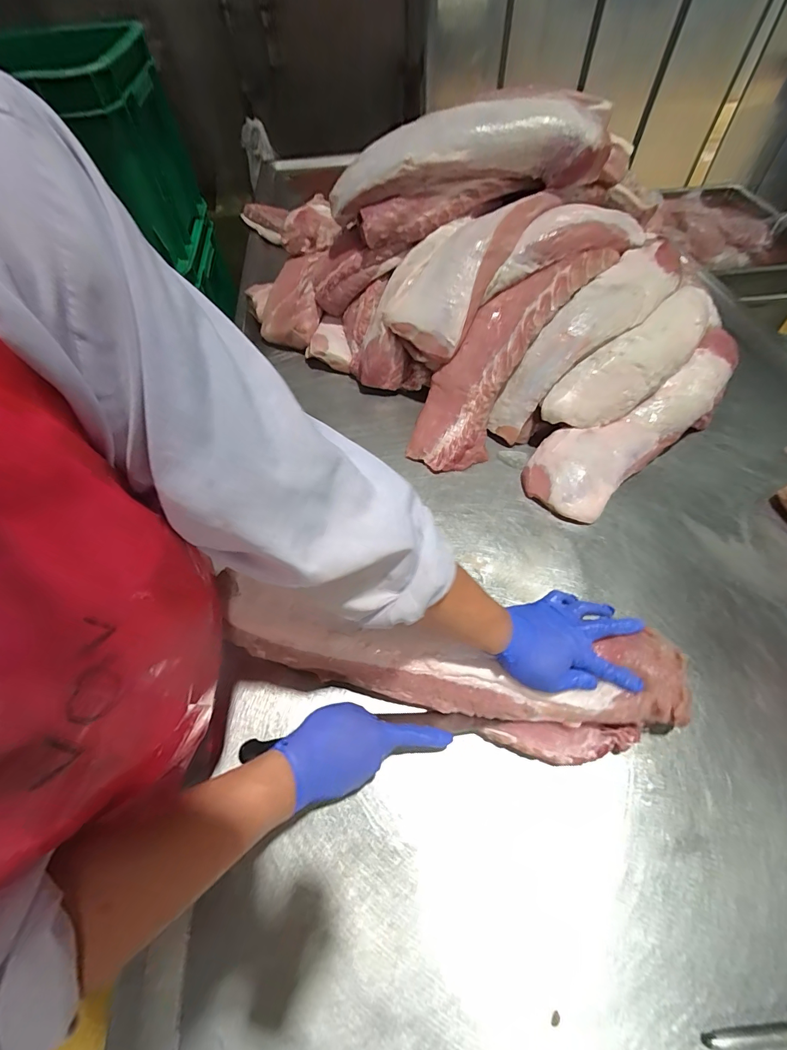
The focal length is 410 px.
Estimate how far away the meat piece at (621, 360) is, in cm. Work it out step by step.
Endpoints: (544, 421), (710, 297)
Real size ≈ 35.0 cm
Size in the image = sqrt((710 - 544)^2 + (421 - 297)^2) = 207 px
Distance from the camera = focal length * real size / size in the image = 410 * 35.0 / 207 = 69.3 cm
